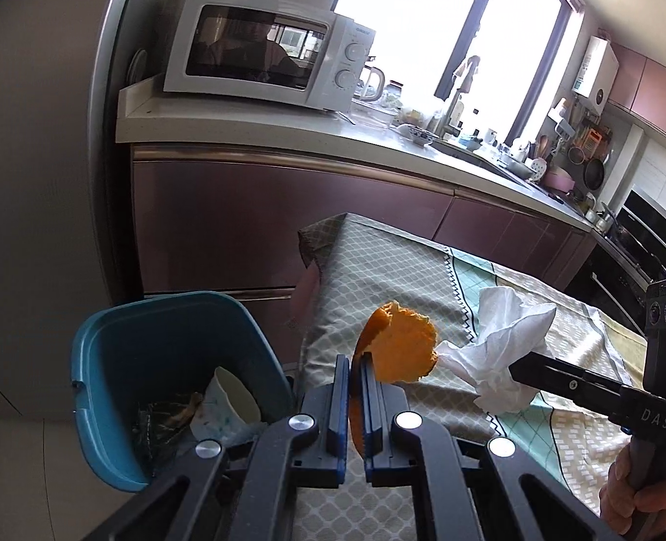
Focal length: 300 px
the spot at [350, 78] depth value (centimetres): 62.2
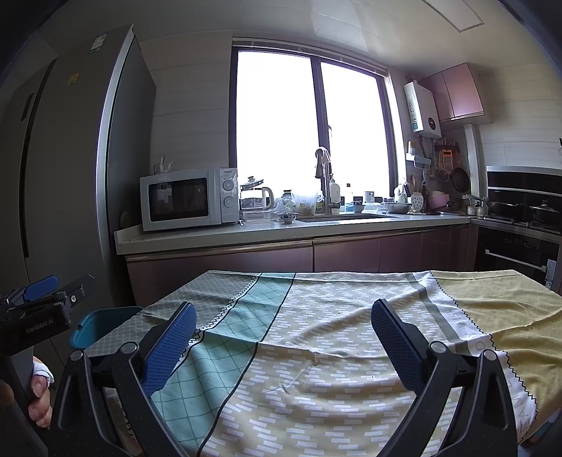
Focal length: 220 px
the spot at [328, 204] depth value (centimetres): 134.1
